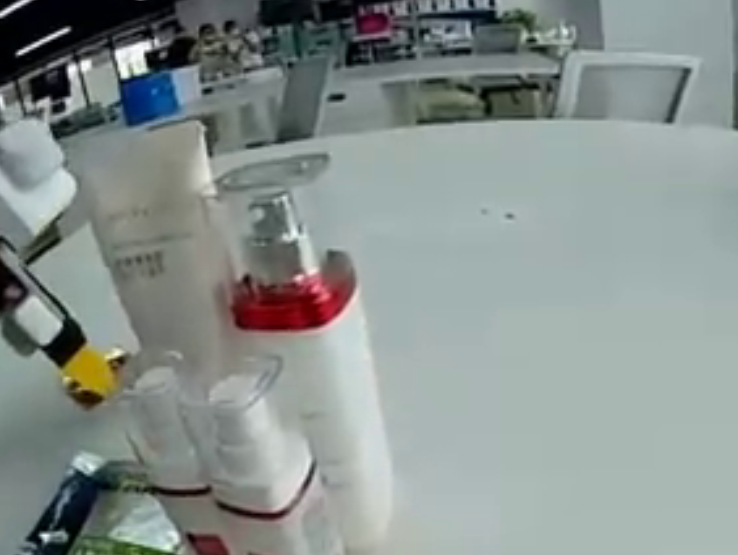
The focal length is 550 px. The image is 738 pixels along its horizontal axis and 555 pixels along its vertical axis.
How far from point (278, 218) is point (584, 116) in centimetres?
110.1

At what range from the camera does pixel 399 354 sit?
1.178 feet

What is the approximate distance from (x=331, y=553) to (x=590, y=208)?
49.6 centimetres

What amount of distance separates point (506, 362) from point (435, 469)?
9.9 centimetres

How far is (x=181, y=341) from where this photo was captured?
0.195m

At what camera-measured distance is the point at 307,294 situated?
0.568 ft

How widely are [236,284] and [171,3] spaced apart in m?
6.143

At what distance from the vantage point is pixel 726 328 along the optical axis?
331 millimetres

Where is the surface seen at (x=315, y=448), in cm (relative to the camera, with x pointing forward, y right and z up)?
(18.9, -1.9, -6.1)

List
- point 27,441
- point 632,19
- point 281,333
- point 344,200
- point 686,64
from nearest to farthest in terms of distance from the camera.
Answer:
point 281,333 → point 27,441 → point 344,200 → point 686,64 → point 632,19

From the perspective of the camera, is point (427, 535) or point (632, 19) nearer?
point (427, 535)

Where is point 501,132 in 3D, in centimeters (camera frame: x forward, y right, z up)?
(96.5, 23.6, 27.1)

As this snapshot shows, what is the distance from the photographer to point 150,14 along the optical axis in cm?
510.7

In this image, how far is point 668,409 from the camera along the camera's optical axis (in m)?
0.270

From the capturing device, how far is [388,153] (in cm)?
90.8

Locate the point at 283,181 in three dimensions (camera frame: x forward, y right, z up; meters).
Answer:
(0.162, -0.025, 0.029)

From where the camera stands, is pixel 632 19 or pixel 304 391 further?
pixel 632 19

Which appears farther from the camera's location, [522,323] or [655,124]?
[655,124]

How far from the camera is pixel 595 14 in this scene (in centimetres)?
222.6

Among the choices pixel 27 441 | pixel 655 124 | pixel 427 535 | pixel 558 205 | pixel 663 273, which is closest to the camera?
pixel 427 535

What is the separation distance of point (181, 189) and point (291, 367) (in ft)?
0.232

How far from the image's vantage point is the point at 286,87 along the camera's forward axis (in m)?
2.247

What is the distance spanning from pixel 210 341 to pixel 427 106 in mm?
4107
